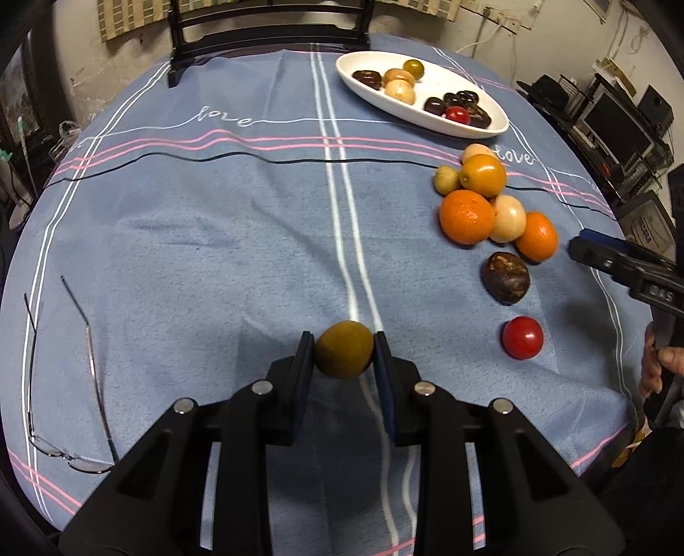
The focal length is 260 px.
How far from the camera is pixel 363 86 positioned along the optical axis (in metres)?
0.23

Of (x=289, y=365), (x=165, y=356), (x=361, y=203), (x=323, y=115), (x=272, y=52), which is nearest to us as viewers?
(x=289, y=365)

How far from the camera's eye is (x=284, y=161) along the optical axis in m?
0.21

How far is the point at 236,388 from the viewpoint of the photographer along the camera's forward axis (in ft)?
0.41

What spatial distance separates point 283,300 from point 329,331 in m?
0.05

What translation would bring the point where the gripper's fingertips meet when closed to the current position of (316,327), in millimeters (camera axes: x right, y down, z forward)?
(-14, -3, 17)

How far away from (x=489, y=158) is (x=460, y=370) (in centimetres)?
16.4

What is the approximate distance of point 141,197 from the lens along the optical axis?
166mm

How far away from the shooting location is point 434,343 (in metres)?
0.15

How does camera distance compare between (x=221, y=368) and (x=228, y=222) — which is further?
(x=228, y=222)

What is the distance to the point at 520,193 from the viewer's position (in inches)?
9.52

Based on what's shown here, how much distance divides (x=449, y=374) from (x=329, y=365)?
0.08m

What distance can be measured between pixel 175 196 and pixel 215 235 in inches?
2.23

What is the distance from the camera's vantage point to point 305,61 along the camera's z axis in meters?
0.33

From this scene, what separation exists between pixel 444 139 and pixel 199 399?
13.28 inches

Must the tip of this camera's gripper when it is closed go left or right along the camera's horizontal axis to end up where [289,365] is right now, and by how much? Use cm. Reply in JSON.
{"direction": "left", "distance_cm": 2.0}

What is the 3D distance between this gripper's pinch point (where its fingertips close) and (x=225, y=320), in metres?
0.07

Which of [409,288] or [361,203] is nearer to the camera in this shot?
[409,288]

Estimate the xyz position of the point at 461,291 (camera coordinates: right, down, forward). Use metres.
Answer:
(0.086, 0.015, 0.175)

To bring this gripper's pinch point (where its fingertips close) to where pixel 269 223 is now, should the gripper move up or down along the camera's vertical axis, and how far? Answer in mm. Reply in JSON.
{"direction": "up", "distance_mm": 67}

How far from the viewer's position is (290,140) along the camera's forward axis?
0.23m

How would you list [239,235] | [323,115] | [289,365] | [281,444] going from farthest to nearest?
[323,115] → [239,235] → [289,365] → [281,444]

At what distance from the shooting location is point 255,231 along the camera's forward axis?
167 mm

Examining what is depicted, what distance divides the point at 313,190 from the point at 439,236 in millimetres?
106

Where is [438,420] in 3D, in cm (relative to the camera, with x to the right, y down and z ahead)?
(2.8, 4.2, 6.3)

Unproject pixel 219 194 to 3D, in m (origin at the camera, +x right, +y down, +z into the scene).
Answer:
(-0.093, -0.059, 0.180)
